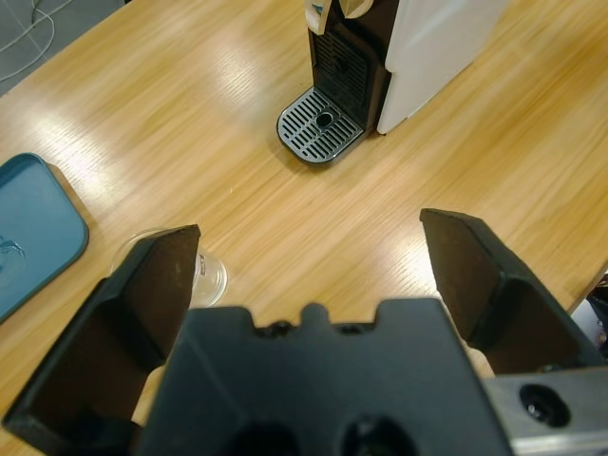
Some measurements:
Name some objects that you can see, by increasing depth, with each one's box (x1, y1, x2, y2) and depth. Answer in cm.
1. coffee machine: [277, 0, 507, 164]; 23.0 cm
2. blue tray: [0, 154, 88, 322]; 32.7 cm

